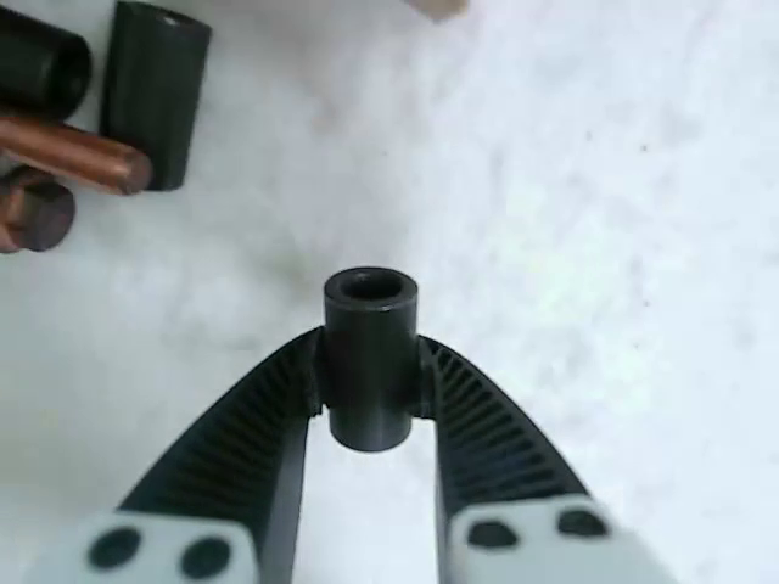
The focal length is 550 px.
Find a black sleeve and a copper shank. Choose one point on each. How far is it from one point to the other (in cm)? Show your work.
Black sleeve: pixel (371, 366), depth ≈ 11.3 cm
Copper shank: pixel (67, 146), depth ≈ 10.8 cm
Offset in the image plane ≈ 7.4 cm
Depth offset = 11.3 - 10.8 = 0.5 cm
Distance = √(offset in the image plane² + depth offset²) = √(7.4² + 0.5²) = 7.4 cm
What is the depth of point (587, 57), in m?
0.12
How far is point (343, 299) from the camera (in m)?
0.11
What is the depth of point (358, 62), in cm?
12.0
